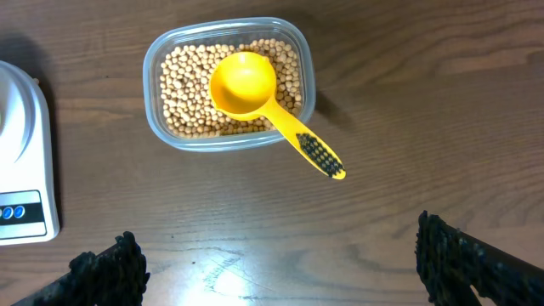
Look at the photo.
**Question:** What's the depth to the surface at (412,272), in cm? Roughly is fine.
**Answer:** 31 cm

**Question:** From the camera's point of view, is the surface at (147,64) or the surface at (371,155) farther away?
**Answer:** the surface at (371,155)

**Question:** Kindly provide the distance between the surface at (147,64) and the surface at (412,272). (Unit: cm) Roughly is fine.
**Answer:** 36 cm

